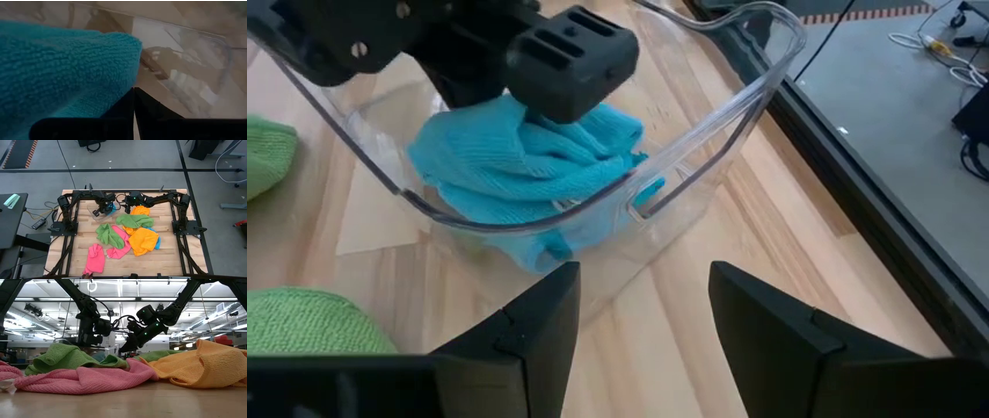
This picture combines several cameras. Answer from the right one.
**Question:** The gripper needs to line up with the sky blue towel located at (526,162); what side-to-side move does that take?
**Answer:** 4.7 centimetres to the left.

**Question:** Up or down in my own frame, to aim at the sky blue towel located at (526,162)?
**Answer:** Up.

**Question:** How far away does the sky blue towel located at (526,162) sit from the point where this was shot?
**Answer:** 15.2 centimetres.

